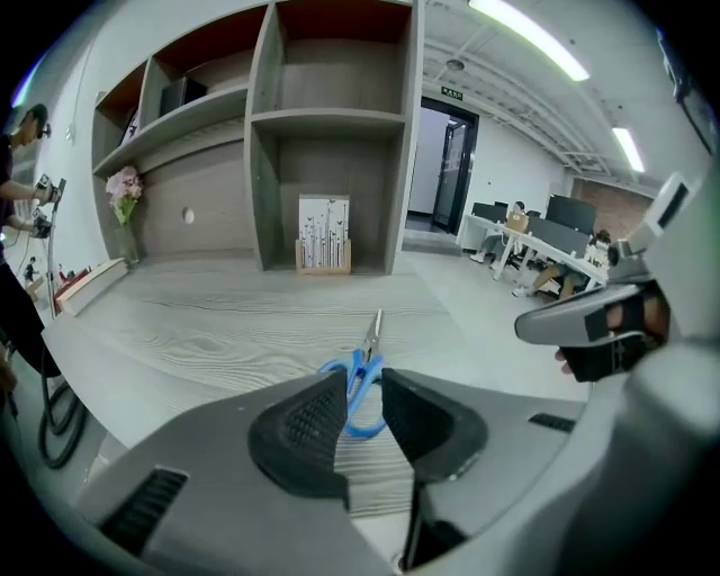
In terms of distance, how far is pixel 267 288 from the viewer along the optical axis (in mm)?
253

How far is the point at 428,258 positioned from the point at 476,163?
1.971 m

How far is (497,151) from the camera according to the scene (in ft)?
6.802

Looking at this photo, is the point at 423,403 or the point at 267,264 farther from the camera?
the point at 267,264

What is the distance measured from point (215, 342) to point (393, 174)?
370 mm

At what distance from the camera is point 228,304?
20.9 centimetres

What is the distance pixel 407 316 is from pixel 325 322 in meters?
0.108

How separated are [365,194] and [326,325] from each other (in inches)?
12.53

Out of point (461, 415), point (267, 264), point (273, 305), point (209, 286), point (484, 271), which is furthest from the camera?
point (484, 271)

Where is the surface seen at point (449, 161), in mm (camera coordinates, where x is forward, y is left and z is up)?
(2706, -1719, 2479)

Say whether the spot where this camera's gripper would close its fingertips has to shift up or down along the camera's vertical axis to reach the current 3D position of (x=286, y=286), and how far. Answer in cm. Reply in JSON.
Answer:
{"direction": "up", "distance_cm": 5.3}

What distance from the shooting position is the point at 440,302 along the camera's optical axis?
259 mm

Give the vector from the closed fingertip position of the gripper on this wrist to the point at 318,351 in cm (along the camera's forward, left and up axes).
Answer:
(5.4, 5.2, -1.3)

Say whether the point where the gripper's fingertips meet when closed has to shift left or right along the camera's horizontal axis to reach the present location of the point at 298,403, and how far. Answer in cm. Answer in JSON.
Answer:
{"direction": "left", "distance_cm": 3.4}

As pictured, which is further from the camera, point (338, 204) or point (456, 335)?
point (338, 204)

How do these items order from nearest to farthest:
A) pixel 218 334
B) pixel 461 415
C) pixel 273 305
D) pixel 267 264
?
pixel 461 415
pixel 218 334
pixel 273 305
pixel 267 264

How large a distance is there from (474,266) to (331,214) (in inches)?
119.32

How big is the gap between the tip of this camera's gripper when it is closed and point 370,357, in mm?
56

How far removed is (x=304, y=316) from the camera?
207mm

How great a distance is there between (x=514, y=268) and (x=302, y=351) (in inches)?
138.53

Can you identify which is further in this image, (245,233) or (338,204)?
(245,233)

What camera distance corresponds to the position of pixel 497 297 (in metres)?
1.740

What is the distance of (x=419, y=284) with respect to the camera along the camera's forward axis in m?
0.307

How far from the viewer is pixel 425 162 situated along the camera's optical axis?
3.094m

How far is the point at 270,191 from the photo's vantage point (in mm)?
297

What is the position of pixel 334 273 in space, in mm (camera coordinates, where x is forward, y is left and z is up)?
(312, 52, 23)

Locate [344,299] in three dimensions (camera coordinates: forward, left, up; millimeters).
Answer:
(245, 26, -20)
